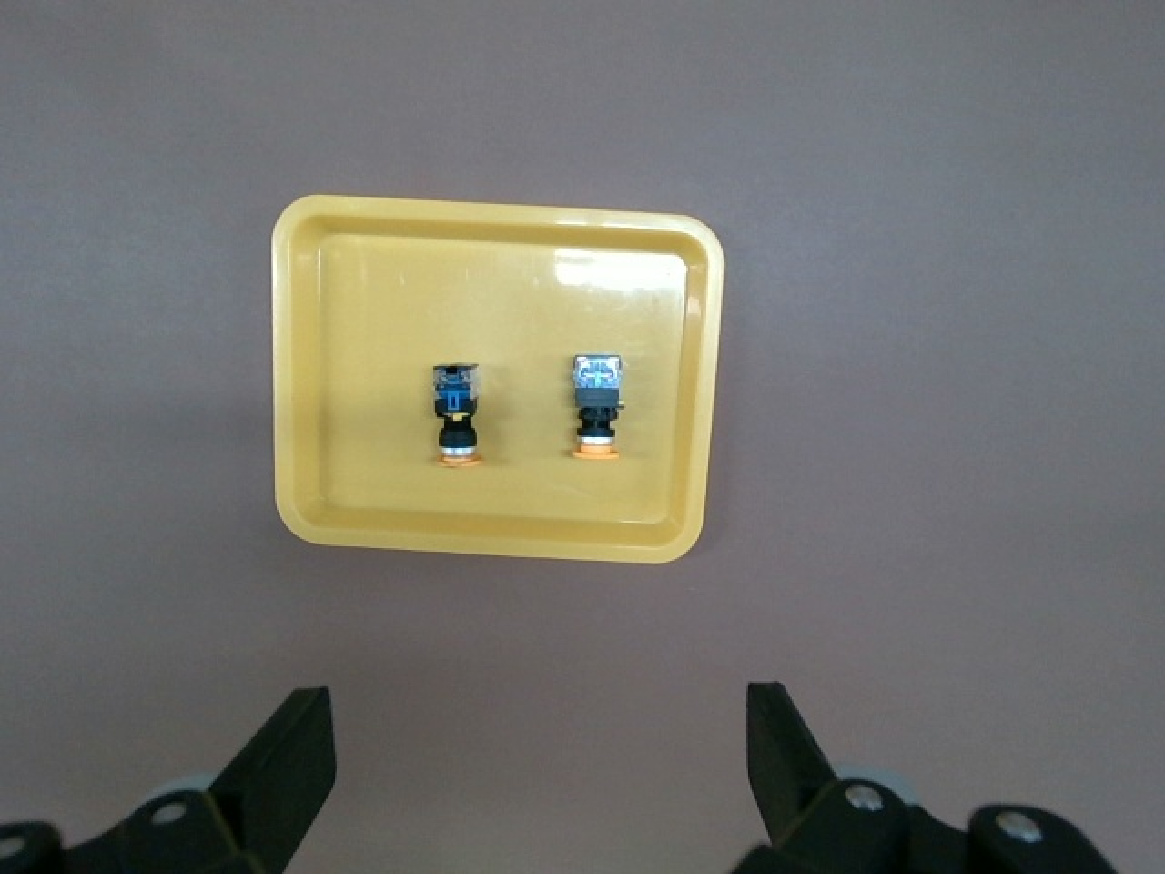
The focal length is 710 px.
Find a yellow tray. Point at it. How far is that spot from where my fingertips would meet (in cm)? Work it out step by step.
Where the fingertips would meet: at (540, 696), depth ≈ 16.4 cm
Yellow tray: at (394, 290), depth ≈ 54.3 cm
Forward = object depth - fingertip depth = 54.3 - 16.4 = 37.9 cm
Right of the fingertips ≈ -13.8 cm
Down from the fingertips ≈ -17.5 cm
Distance = sqrt(forward^2 + right^2 + down^2) = sqrt(37.9^2 + (-13.8)^2 + (-17.5)^2) = 44.0 cm
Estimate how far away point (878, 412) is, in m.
0.55
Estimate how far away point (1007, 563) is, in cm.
56.6
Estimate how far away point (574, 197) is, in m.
0.53
